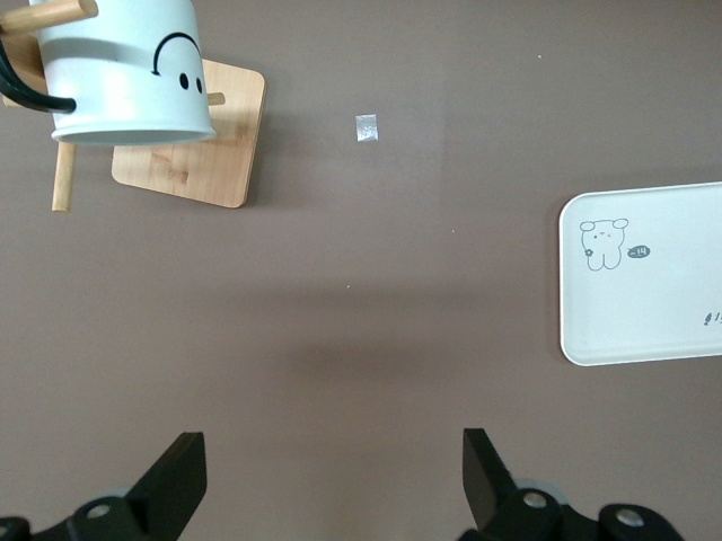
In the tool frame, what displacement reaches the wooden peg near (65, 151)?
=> 18.7 centimeters left, 13.3 centimeters up, 13.4 centimeters forward
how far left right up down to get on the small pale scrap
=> 1.3 centimeters right, 20.4 centimeters up
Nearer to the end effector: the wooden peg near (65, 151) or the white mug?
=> the white mug
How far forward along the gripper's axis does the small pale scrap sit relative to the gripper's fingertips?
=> about 37.3 centimeters
